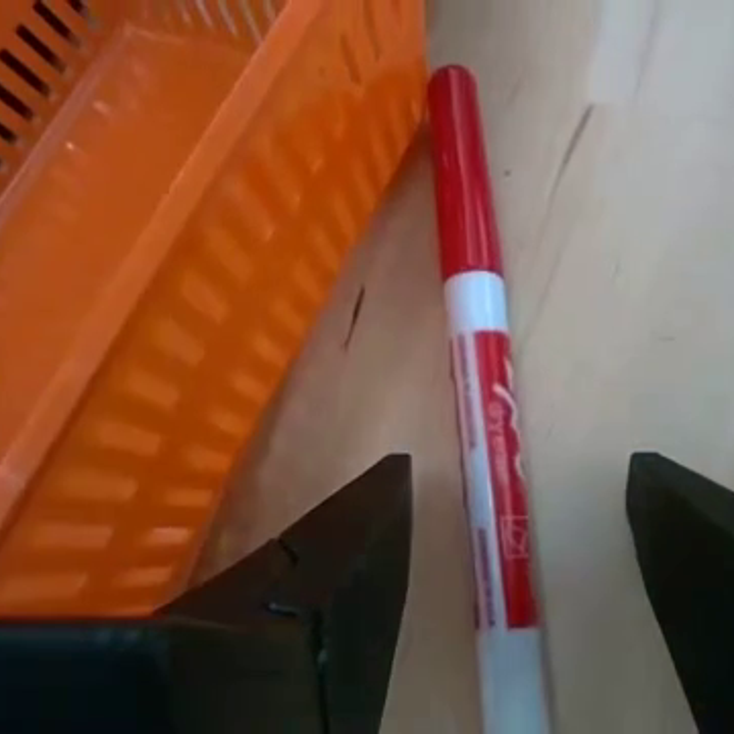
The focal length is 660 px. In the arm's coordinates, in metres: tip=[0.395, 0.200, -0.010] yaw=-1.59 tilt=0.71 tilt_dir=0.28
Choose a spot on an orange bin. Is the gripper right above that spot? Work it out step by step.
Orange bin: pixel (76, 268)
Spot straight below the gripper: (528, 488)
Error right in the image ≈ -0.092 m
Error up in the image ≈ 0.047 m
Image right, in the arm's axes = (cos(yaw), sin(yaw)) = (cos(-1.59), sin(-1.59)) = (-0.019, -1.000)
Image up, in the arm's axes = (-sin(yaw), cos(yaw)) = (1.000, -0.019)
Move = error right · image right + error up · image up = -0.092 · (-0.019, -1.000) + 0.047 · (1.000, -0.019) = (0.049, 0.091) m
New position = tip + move = (0.395, 0.200) + (0.049, 0.091) = (0.444, 0.291) m
Distance to move = √(0.049² + 0.091²) = 0.103 m
Lined up (within 0.02 m)? 0.103 ≥ 0.02, so no
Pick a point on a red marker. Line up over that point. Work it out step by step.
Red marker: pixel (514, 704)
Spot straight below the gripper: (528, 488)
Error right in the image ≈ -0.001 m
Error up in the image ≈ -0.031 m
Image right, in the arm's axes = (cos(yaw), sin(yaw)) = (cos(-1.59), sin(-1.59)) = (-0.019, -1.000)
Image up, in the arm's axes = (-sin(yaw), cos(yaw)) = (1.000, -0.019)
Move = error right · image right + error up · image up = -0.001 · (-0.019, -1.000) + (-0.031) · (1.000, -0.019) = (-0.031, 0.002) m
New position = tip + move = (0.395, 0.200) + (-0.031, 0.002) = (0.364, 0.202) m
Distance to move = √((-0.031)² + 0.002²) = 0.031 m
Lined up to begin with (within 0.02 m)? 0.031 ≥ 0.02, so no
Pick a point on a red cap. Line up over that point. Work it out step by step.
Red cap: pixel (465, 202)
Spot straight below the gripper: (528, 488)
Error right in the image ≈ -0.007 m
Error up in the image ≈ 0.046 m
Image right, in the arm's axes = (cos(yaw), sin(yaw)) = (cos(-1.59), sin(-1.59)) = (-0.019, -1.000)
Image up, in the arm's axes = (-sin(yaw), cos(yaw)) = (1.000, -0.019)
Move = error right · image right + error up · image up = -0.007 · (-0.019, -1.000) + 0.046 · (1.000, -0.019) = (0.046, 0.006) m
New position = tip + move = (0.395, 0.200) + (0.046, 0.006) = (0.441, 0.206) m
Distance to move = √(0.046² + 0.006²) = 0.046 m
Lined up to begin with (within 0.02 m)? 0.046 ≥ 0.02, so no
